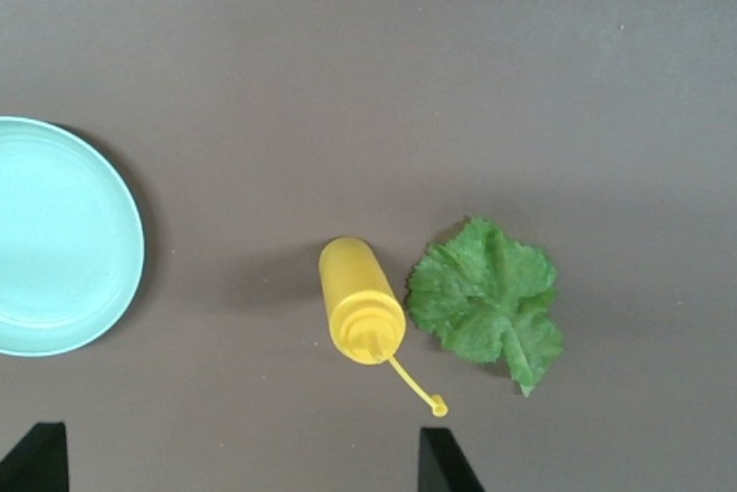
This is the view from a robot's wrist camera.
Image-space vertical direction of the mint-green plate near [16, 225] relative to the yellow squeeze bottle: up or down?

up

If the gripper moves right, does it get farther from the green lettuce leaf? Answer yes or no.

no

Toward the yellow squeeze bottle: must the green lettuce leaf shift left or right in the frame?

left

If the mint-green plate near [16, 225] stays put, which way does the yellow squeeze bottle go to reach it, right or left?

left

